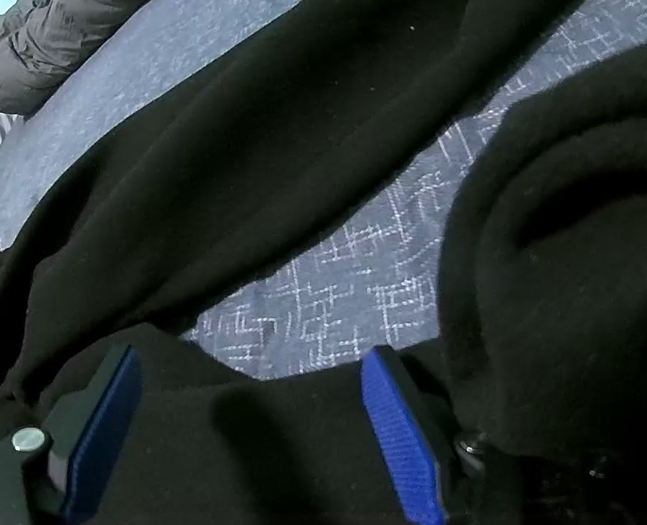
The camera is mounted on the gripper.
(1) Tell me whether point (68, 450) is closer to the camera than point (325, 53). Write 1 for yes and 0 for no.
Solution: 1
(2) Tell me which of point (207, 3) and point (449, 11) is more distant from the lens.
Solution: Point (207, 3).
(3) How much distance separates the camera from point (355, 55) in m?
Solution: 0.186 m.
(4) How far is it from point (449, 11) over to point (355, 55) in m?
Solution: 0.051 m.
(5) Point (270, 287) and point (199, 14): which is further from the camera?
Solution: Point (199, 14).
